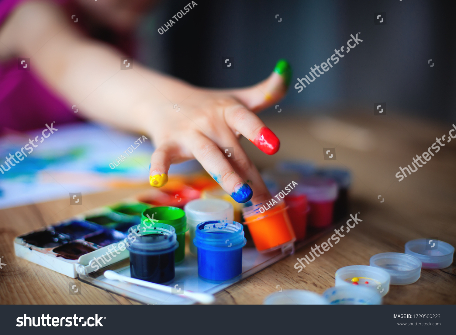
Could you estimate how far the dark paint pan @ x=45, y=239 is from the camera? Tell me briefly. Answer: The dark paint pan @ x=45, y=239 sits 16.6 inches from the camera.
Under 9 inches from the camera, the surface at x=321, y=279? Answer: no
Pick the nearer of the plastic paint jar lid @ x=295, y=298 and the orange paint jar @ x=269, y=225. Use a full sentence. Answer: Depth-wise, of the plastic paint jar lid @ x=295, y=298 and the orange paint jar @ x=269, y=225, the nearer is the plastic paint jar lid.
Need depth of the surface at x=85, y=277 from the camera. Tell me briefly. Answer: The surface at x=85, y=277 sits 15.1 inches from the camera.
